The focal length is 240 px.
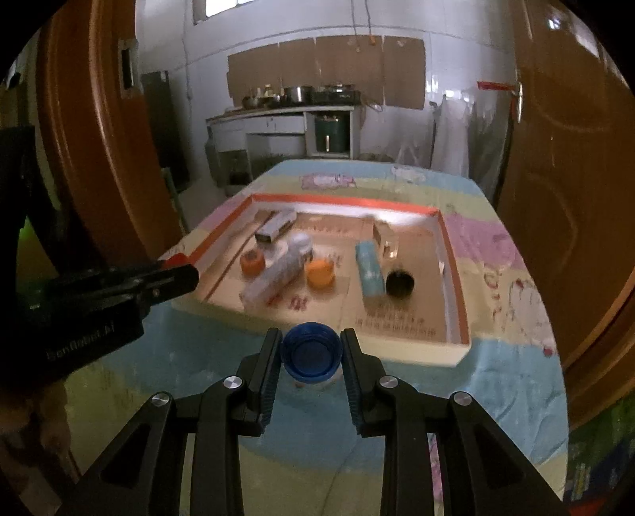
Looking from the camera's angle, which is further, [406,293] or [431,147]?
[431,147]

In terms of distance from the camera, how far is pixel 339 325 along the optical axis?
222 mm

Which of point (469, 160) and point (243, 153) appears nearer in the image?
point (469, 160)

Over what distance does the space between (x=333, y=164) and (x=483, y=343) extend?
55.1 centimetres

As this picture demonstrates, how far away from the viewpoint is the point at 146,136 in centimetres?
25.1

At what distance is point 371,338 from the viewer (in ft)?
0.575

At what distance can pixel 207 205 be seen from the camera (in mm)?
2030

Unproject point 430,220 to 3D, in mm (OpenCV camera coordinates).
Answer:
(172, -75, 324)

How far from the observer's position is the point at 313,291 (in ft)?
0.838

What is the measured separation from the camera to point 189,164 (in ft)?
8.206

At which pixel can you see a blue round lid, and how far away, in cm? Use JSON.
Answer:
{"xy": [312, 353], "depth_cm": 11.6}

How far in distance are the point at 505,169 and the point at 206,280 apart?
1.299 metres

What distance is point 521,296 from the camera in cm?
22.4

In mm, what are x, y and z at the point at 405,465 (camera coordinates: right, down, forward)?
(22, 45, 41)

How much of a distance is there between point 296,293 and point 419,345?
137mm

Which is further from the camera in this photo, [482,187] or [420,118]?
[420,118]

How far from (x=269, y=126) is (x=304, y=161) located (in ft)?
4.031

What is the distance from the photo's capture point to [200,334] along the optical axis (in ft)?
0.731
